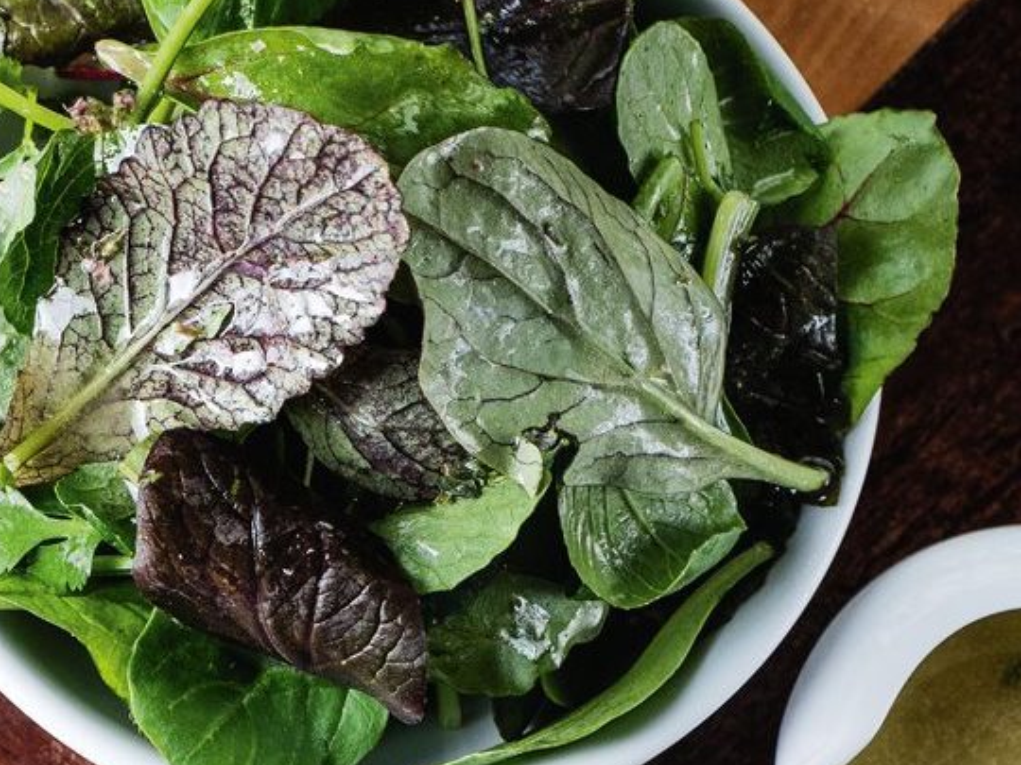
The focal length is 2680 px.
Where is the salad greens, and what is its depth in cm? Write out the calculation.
Position in the image: (346, 84)
Endpoints: (101, 46), (543, 121)
Span in pixels = √((543 − 101)² + (121 − 46)²) = 448 px
Physical span ≈ 6.7 cm
Distance from the camera = focal length × physical span ÷ span in pixels = 2680 × 6.7 ÷ 448 = 40.1 cm
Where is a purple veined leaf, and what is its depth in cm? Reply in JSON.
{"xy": [203, 284], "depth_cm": 40.0}
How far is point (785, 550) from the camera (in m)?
0.43
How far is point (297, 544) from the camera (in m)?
0.40
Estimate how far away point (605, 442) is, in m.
0.40
